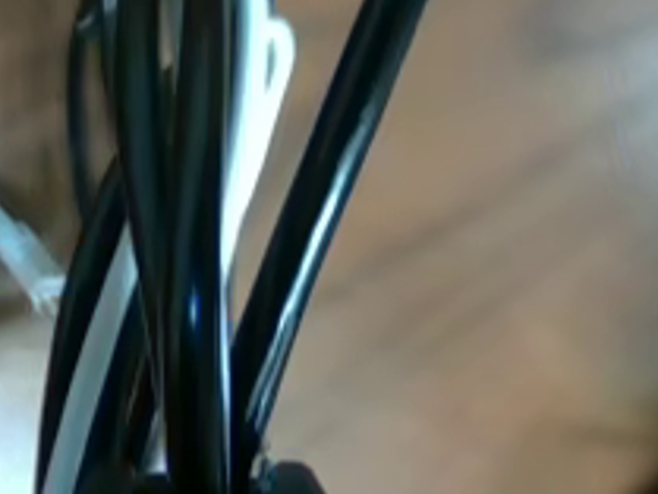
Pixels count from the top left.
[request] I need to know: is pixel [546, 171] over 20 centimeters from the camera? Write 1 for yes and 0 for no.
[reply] 1
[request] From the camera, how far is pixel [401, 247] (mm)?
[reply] 283 millimeters
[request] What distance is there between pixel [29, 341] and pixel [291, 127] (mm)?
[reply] 82 millimeters
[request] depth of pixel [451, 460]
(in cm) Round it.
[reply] 31 centimeters
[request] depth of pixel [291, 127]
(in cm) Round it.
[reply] 25 centimeters
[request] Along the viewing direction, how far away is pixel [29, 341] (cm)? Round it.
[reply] 22 centimeters
